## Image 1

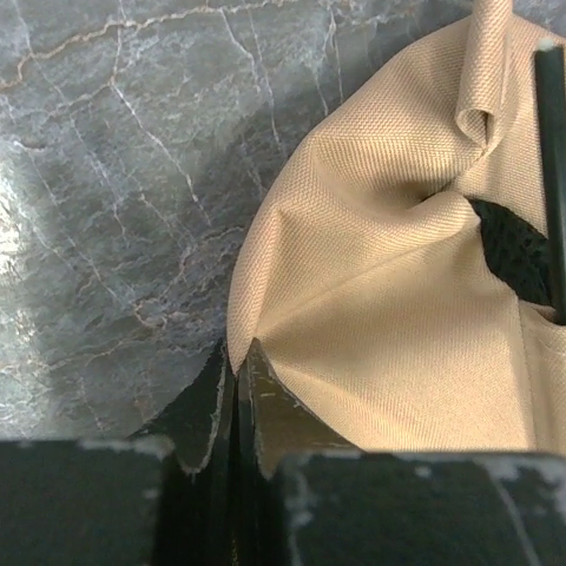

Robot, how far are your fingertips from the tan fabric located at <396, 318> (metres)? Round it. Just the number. 0.05
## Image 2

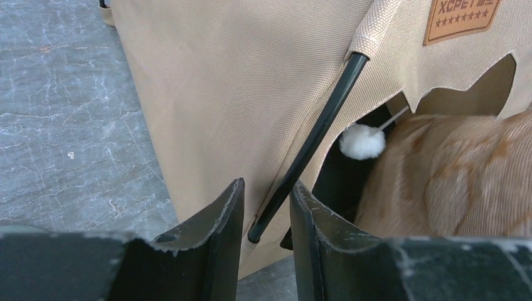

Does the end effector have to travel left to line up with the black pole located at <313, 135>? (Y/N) N.
